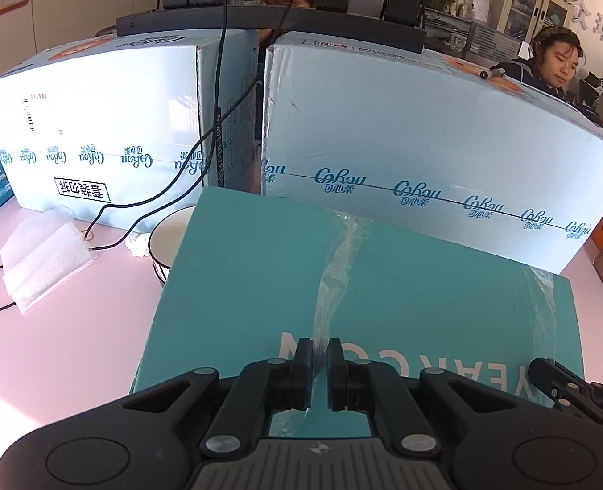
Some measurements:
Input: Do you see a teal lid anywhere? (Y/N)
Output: Y.
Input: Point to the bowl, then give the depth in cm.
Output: (167, 241), 35 centimeters
